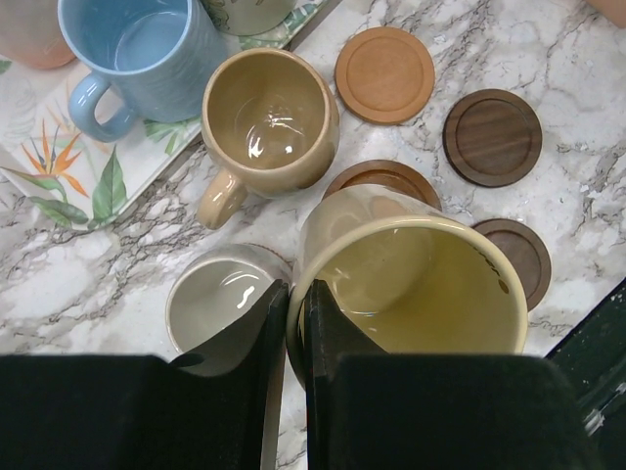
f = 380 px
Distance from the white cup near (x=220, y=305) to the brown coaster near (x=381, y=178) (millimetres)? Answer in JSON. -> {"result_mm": 178}
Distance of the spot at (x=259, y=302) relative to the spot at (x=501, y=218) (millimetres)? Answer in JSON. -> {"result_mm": 291}
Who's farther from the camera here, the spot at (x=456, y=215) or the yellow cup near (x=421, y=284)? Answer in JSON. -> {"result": "spot at (x=456, y=215)"}
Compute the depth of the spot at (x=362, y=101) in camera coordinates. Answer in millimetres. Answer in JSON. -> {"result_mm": 343}
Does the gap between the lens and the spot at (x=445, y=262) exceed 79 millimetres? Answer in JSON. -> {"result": true}
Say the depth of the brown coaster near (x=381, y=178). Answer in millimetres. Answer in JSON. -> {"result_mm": 337}
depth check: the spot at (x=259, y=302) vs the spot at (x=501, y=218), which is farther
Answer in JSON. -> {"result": "spot at (x=501, y=218)"}
